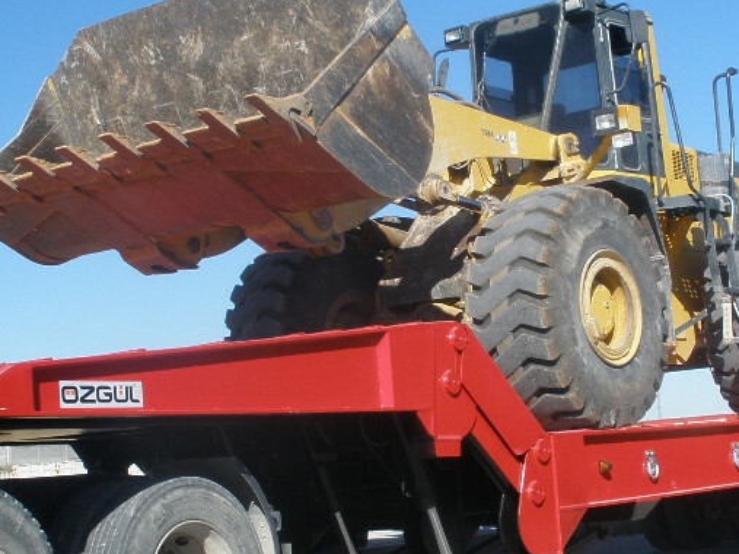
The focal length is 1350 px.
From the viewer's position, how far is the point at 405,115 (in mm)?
7464

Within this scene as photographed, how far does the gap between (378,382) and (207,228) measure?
1480 millimetres

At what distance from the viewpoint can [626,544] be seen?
14184 mm

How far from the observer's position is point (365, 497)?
8.36m

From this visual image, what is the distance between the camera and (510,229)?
8.03 metres

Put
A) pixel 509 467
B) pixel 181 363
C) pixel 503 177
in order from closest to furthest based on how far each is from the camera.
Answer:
pixel 181 363, pixel 509 467, pixel 503 177

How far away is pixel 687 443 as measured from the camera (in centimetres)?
895

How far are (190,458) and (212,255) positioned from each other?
55.3 inches

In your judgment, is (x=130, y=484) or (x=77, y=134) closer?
(x=130, y=484)

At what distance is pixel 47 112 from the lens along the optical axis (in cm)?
803

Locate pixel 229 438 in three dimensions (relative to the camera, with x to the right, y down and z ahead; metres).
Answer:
(-0.77, 0.89, 7.54)

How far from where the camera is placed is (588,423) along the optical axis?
8242 mm

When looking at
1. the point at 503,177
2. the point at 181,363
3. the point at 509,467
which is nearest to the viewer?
the point at 181,363

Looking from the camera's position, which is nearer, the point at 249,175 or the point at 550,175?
the point at 249,175

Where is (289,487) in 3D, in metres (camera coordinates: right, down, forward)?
(-0.48, 1.27, 8.21)

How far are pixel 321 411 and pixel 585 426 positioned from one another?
2138 millimetres

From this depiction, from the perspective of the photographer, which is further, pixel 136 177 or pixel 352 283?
pixel 352 283

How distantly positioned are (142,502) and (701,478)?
4302 millimetres

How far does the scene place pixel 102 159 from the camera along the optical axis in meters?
7.35

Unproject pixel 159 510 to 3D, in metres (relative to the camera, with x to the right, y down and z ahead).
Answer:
(-0.97, 1.09, 6.41)

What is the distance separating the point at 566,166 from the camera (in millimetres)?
9359

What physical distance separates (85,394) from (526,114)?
5.15 meters

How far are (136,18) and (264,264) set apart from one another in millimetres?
2228
